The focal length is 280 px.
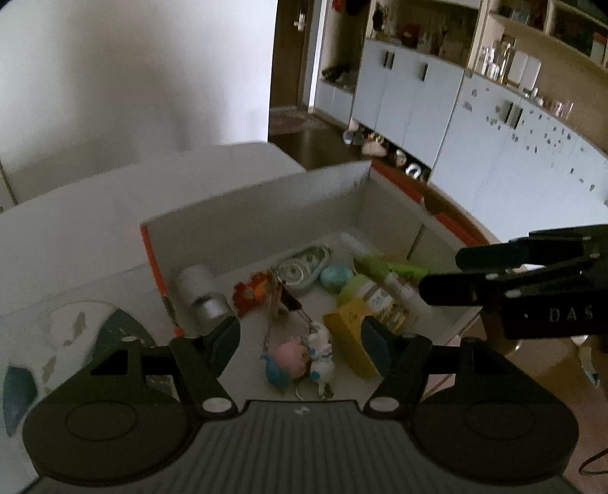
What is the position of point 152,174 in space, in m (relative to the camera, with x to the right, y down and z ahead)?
(-0.262, -0.141, 0.438)

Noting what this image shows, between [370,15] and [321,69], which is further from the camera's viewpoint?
[321,69]

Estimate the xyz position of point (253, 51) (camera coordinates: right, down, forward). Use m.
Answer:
(-0.195, -0.821, 0.923)

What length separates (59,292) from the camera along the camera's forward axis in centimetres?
25.7

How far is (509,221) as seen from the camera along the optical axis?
4.510 ft

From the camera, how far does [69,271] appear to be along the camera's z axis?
0.280m

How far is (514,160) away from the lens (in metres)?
1.212

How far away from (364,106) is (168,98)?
1.690m

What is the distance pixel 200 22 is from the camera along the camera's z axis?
0.733 metres

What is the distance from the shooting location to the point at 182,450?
0.134 ft

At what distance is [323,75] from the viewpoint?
239.7 cm

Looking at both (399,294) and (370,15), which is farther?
(370,15)

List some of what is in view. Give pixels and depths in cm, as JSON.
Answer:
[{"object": "green tube", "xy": [387, 268], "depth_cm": 29.2}, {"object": "yellow carton", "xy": [348, 334], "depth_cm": 23.1}, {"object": "white box", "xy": [262, 212], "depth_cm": 28.4}, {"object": "silver cylinder", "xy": [202, 300], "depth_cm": 24.5}, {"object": "toy keychain", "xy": [304, 357], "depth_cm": 22.5}]

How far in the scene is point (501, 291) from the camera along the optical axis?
10.0 cm

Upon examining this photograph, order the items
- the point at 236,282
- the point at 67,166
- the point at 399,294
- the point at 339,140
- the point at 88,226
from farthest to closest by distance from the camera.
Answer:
the point at 339,140, the point at 67,166, the point at 88,226, the point at 236,282, the point at 399,294

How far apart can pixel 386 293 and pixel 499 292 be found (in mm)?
164

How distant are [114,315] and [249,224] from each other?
179mm

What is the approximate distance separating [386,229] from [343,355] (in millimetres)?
166
